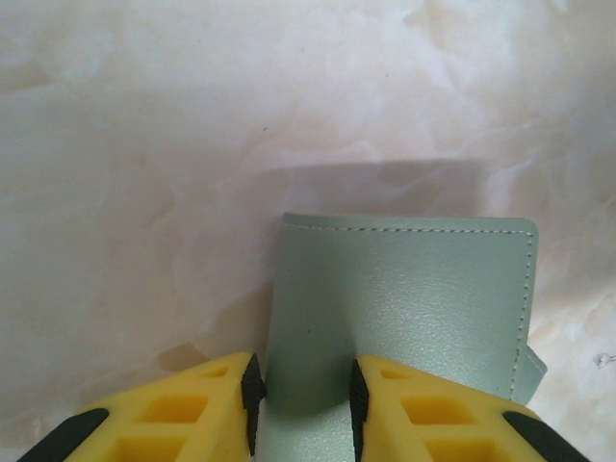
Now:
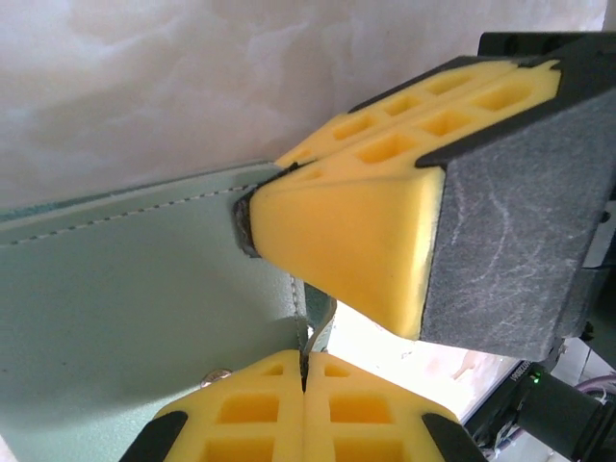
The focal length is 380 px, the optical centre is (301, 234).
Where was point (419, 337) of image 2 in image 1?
moved
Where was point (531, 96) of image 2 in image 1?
out of view
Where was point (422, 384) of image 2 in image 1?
out of view
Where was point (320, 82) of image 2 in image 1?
[537, 206]
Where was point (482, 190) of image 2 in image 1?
out of view
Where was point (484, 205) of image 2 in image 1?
out of view
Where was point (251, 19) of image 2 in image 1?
[490, 162]
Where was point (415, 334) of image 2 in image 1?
moved
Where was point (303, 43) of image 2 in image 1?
[526, 177]
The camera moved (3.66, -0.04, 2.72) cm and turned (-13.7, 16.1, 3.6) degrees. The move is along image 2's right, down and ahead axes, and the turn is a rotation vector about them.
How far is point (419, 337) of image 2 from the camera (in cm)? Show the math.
In image 1: it moved, so can't triangulate
Estimated depth: about 7.3 cm
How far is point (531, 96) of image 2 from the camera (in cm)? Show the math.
In image 1: out of view, so can't triangulate
Estimated depth: about 6.5 cm
